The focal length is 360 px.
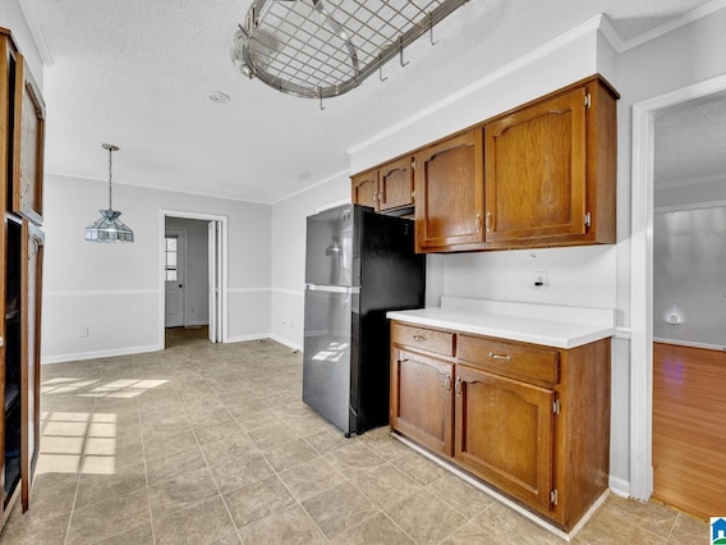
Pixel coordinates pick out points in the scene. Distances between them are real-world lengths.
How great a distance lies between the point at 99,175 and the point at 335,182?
3084mm

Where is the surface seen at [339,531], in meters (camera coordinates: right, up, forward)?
(-0.11, -1.19, 1.63)

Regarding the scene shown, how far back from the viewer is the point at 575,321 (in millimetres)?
2016

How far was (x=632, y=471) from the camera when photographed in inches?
71.0

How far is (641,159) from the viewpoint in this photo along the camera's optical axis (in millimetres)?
1791

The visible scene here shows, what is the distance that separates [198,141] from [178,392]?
7.99ft

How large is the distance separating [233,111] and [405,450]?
2777 millimetres

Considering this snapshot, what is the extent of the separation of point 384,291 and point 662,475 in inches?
79.0

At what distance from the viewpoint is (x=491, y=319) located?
7.15ft

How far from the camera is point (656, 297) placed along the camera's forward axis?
6.07 m

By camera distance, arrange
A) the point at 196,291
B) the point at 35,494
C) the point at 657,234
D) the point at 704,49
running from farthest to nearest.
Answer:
1. the point at 196,291
2. the point at 657,234
3. the point at 35,494
4. the point at 704,49

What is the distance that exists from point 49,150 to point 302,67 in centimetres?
339

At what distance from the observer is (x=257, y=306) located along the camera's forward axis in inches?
244

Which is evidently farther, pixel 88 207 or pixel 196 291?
pixel 196 291

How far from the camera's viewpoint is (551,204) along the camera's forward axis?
183 centimetres

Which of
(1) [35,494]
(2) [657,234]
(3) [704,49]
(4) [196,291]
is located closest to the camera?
(3) [704,49]

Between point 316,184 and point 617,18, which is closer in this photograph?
point 617,18

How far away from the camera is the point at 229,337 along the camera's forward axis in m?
5.88

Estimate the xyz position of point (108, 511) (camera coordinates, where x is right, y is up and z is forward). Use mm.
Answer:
(-1268, -1190, 1809)

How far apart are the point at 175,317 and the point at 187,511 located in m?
6.78

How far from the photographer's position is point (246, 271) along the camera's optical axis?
607 cm

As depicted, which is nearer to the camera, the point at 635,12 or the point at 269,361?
the point at 635,12

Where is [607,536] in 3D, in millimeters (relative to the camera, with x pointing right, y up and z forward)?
(1103, -1189, 1564)
